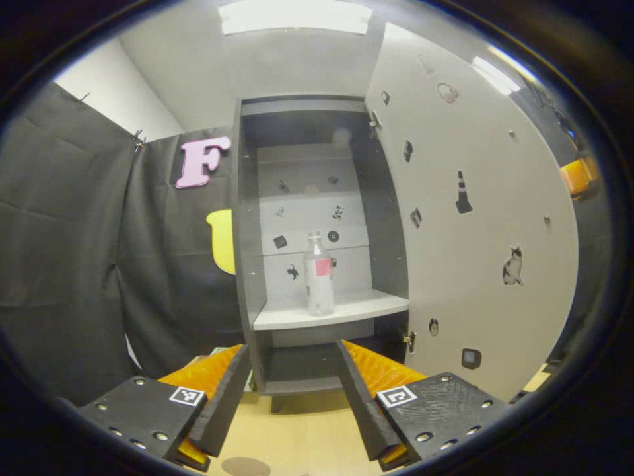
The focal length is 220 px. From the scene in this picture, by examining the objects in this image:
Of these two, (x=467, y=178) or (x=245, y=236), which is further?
(x=245, y=236)

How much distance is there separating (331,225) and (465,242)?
1.703 feet

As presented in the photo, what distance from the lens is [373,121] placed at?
0.48m

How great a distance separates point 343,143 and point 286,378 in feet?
3.05

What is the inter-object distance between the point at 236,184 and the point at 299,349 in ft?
2.03

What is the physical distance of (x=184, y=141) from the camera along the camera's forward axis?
0.95 meters

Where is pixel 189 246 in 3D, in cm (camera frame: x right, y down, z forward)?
(-57.8, 4.5, 83.8)

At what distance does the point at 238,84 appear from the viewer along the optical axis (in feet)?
5.41

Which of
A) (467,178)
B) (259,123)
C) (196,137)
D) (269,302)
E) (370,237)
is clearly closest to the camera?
(467,178)

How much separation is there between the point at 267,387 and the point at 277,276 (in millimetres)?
417

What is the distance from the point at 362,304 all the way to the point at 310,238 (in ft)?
0.77

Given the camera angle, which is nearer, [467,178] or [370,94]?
[467,178]

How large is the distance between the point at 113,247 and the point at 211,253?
56.2 cm

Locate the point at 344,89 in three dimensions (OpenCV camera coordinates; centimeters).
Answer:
(39.1, -198.6, 191.1)

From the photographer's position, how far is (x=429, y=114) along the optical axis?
26.4 centimetres

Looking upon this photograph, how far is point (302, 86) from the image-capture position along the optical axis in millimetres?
1831

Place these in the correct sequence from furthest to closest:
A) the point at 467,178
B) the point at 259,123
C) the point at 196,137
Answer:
the point at 196,137 > the point at 259,123 > the point at 467,178

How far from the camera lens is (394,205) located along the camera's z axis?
0.51m

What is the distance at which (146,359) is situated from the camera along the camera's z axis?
2.216ft

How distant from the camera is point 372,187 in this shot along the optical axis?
25.37 inches

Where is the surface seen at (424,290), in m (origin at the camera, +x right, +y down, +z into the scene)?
(0.217, 0.116, 0.372)

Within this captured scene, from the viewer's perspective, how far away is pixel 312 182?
2.509ft
